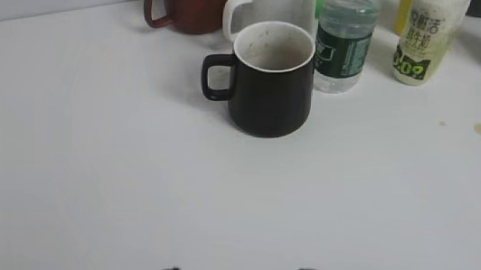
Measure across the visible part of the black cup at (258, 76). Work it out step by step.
Real size ≈ 11.5 cm
Endpoints: (258, 23), (258, 135)
Size in pixels = 135 - 23 = 112 px
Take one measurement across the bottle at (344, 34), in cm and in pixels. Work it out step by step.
Real size ≈ 5.5 cm
Endpoints: (319, 28), (369, 40)
Size in pixels = √((369 - 319)² + (40 - 28)²) = 51 px
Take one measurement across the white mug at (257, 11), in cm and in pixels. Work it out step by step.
Real size ≈ 10.8 cm
Endpoints: (223, 11), (314, 11)
Size in pixels = 314 - 223 = 91 px
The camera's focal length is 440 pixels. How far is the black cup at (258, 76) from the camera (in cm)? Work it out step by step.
Depth = focal length × real size / size in pixels = 440 × 11.5 / 112 = 45.2 cm
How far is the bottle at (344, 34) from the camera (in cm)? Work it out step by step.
Depth = focal length × real size / size in pixels = 440 × 5.5 / 51 = 47.5 cm
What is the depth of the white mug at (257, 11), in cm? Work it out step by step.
Depth = focal length × real size / size in pixels = 440 × 10.8 / 91 = 52.2 cm
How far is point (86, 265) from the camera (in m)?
0.383
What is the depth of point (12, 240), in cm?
39.9
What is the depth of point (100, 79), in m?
0.539
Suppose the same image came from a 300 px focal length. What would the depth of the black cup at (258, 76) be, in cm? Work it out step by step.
Depth = focal length × real size / size in pixels = 300 × 11.5 / 112 = 30.8 cm
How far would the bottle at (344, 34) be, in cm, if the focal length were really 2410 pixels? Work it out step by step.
Depth = focal length × real size / size in pixels = 2410 × 5.5 / 51 = 259.9 cm
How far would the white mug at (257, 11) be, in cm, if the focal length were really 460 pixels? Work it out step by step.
Depth = focal length × real size / size in pixels = 460 × 10.8 / 91 = 54.6 cm
